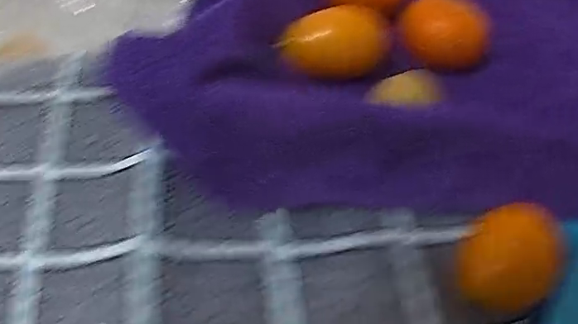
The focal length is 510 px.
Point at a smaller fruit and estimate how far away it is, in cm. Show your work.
Location: (342, 40)
Endpoints: (279, 42), (388, 42)
Size in pixels = 388 - 279 = 109 px
Real size ~ 4.6 cm
Depth = focal length * real size / size in pixels = 510 * 4.6 / 109 = 21.5 cm
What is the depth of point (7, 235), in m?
0.158
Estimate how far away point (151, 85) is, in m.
0.147
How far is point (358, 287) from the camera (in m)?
0.158
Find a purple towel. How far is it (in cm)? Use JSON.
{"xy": [567, 130], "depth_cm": 15.7}
